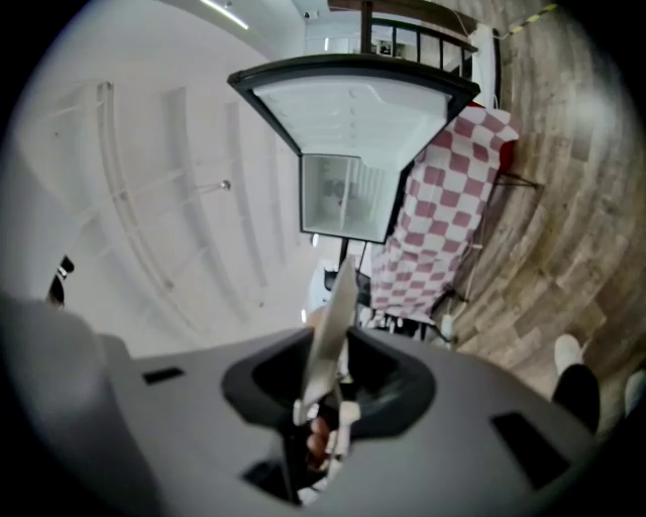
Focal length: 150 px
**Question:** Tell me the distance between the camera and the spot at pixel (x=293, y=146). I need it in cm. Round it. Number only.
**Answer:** 48

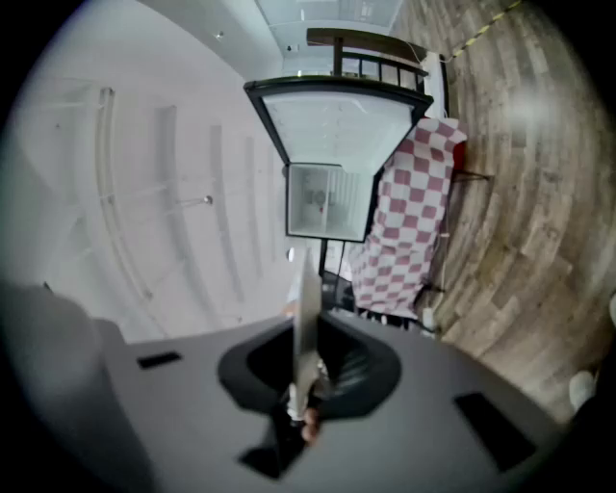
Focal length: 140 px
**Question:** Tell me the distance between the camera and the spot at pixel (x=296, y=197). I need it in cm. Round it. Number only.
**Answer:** 85

